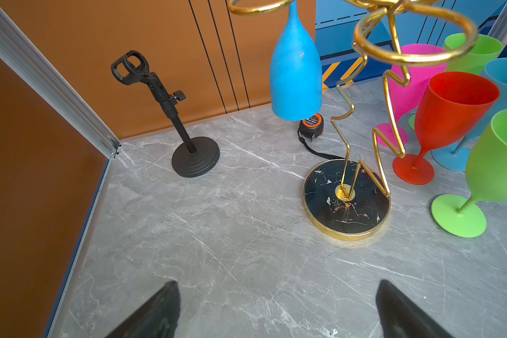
Prompt: During a left-to-right gripper sweep in the camera's view, is the tape measure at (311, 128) reached after or before the gripper's present spot? Return JSON.
Response: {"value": "after"}

Prompt: Of the gripper's left or right sides in the wrist camera view, which one has the tape measure? Return JSON.
Response: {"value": "right"}

